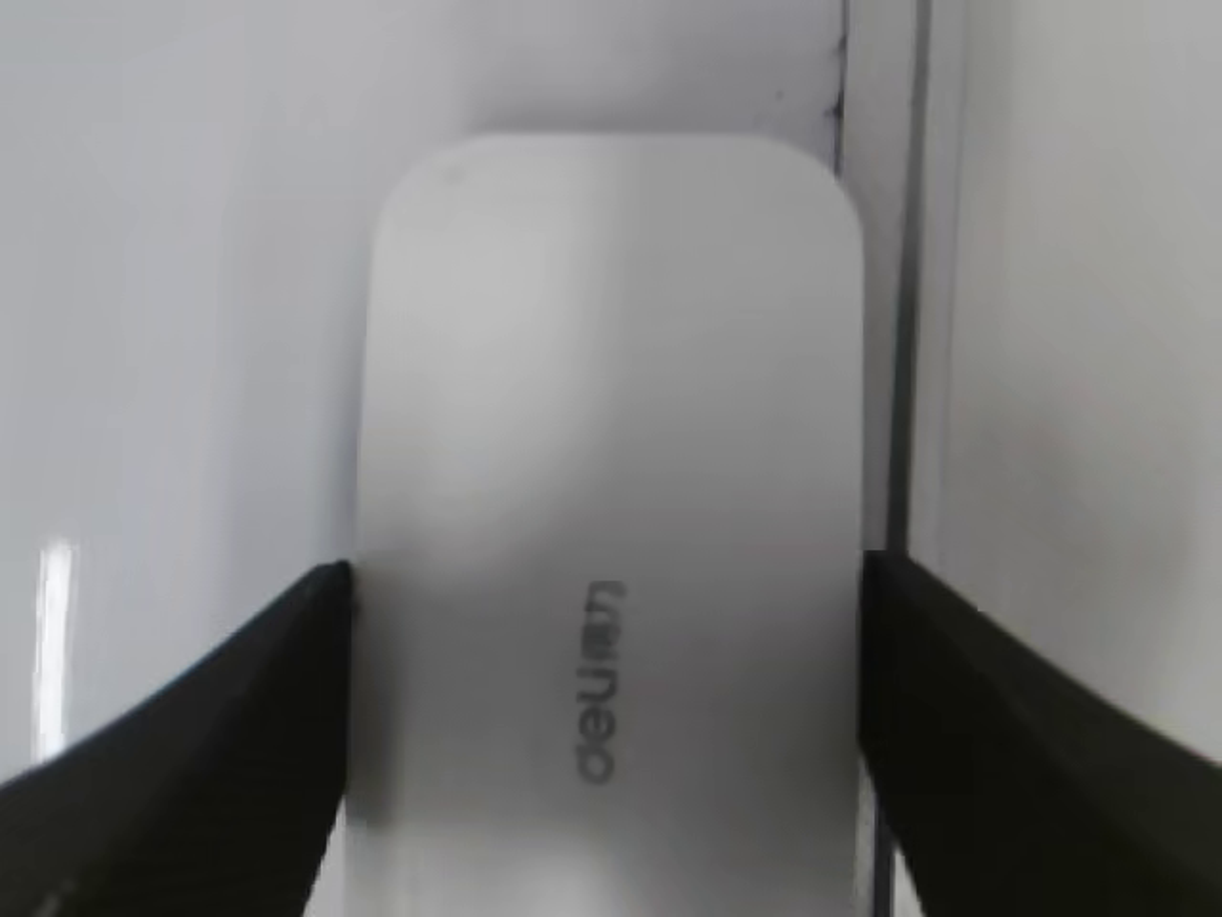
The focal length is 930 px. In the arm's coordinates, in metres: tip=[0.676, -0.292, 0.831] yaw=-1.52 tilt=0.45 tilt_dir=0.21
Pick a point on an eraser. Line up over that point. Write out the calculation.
Eraser: at (613, 440)
Going straight down, the gripper lands at: (606, 620)
Gap right in the image ≈ 0.002 m
Gap up in the image ≈ 0.023 m
Image right, in the arm's axes = (cos(yaw), sin(yaw)) = (cos(-1.52), sin(-1.52)) = (0.051, -0.999)
Image up, in the arm's axes = (-sin(yaw), cos(yaw)) = (0.999, 0.051)
Move = gap right * image right + gap up * image up = 0.002 * (0.051, -0.999) + 0.023 * (0.999, 0.051) = (0.023, -0.001) m
Goal = tip + move = (0.676, -0.292) + (0.023, -0.001) = (0.699, -0.293) m
Length of the move = sqrt(0.023^2 + (-0.001)^2) = 0.023 m
Lined up to begin with (within 0.02 m)? 0.023 >= 0.02, so no
